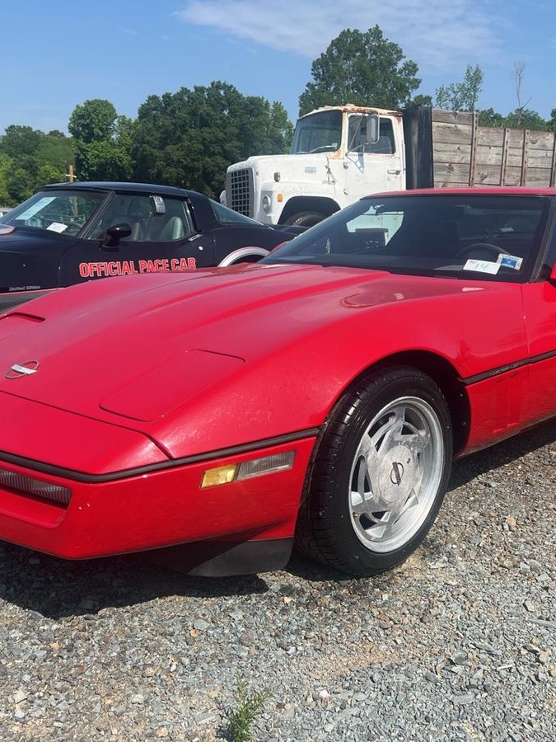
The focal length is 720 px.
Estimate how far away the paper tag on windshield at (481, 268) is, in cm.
300.8
